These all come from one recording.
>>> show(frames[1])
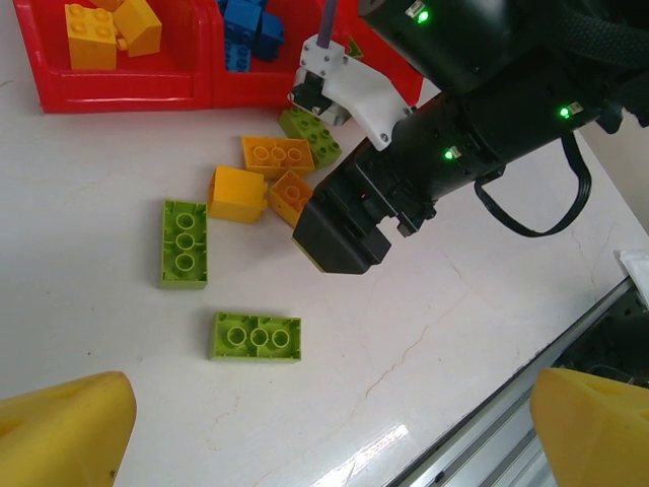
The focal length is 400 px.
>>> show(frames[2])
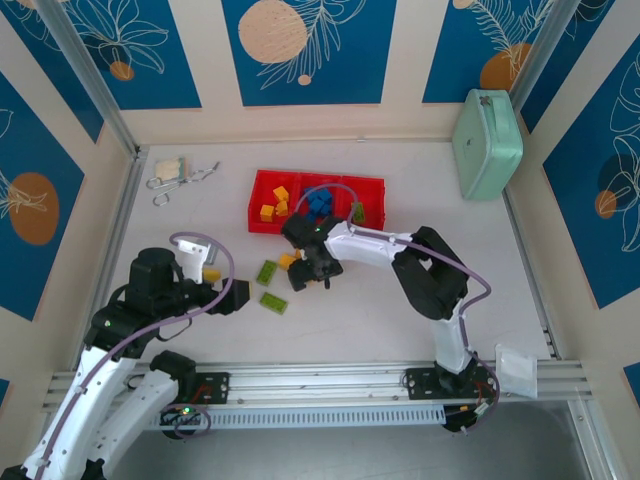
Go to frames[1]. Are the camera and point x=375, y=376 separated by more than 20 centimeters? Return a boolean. true
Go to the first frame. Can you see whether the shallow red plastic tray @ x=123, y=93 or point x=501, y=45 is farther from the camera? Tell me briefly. The shallow red plastic tray @ x=123, y=93.
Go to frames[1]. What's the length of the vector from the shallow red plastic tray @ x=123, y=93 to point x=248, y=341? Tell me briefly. Around 20.5 centimeters.
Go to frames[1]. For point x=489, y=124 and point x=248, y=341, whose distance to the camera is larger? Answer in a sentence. The farther one is point x=248, y=341.
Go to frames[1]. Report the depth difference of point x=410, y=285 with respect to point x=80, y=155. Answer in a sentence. It's 8.9 centimeters farther away.
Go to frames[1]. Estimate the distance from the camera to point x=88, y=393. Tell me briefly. 7.9 centimeters.
